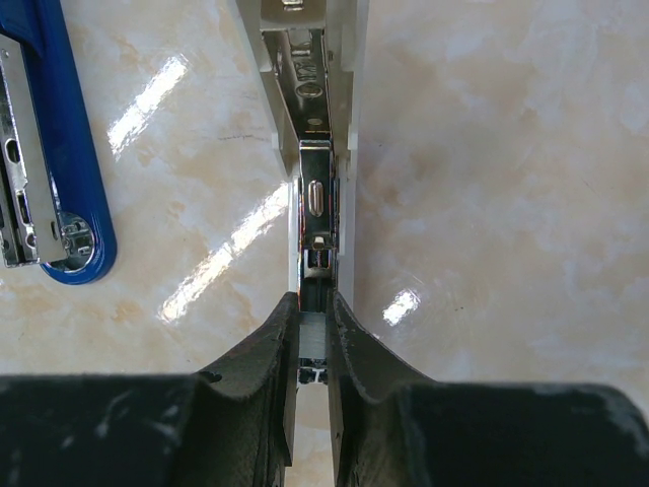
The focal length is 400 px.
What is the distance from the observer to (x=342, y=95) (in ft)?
0.361

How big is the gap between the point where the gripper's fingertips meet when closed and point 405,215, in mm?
64

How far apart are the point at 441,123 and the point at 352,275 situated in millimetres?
80

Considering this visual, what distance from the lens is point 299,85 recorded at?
0.103 m

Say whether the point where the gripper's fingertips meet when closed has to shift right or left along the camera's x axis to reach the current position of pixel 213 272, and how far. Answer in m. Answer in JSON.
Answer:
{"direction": "left", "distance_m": 0.050}

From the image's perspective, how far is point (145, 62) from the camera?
0.182m

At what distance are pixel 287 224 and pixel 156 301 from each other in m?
0.075

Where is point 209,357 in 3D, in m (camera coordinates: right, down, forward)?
(-0.057, 0.055, 0.196)

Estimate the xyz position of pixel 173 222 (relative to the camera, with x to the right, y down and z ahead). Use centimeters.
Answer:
(-7.2, -1.2, 18.9)

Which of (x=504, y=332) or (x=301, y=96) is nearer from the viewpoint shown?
(x=301, y=96)

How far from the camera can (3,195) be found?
6.24 inches

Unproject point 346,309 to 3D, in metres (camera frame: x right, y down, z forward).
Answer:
(0.007, 0.020, 0.123)

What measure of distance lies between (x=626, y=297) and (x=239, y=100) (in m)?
0.200

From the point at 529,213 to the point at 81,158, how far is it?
0.677ft

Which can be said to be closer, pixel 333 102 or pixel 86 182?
pixel 333 102

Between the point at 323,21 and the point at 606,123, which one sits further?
the point at 606,123

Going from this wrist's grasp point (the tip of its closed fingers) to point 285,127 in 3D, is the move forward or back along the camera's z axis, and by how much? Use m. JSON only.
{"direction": "back", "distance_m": 0.025}

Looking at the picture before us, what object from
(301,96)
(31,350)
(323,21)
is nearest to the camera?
(323,21)

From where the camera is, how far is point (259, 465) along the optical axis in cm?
6.0

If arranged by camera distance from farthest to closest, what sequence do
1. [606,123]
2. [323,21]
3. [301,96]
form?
[606,123], [301,96], [323,21]

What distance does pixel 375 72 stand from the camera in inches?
6.96

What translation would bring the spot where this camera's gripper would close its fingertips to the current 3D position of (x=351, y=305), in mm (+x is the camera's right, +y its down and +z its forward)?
(17, 8, 40)

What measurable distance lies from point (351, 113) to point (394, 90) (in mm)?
70

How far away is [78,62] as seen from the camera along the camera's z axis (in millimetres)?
183

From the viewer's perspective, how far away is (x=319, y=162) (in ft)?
0.457

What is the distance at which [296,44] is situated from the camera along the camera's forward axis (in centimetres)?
8.6

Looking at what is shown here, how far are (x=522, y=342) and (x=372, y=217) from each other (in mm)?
93
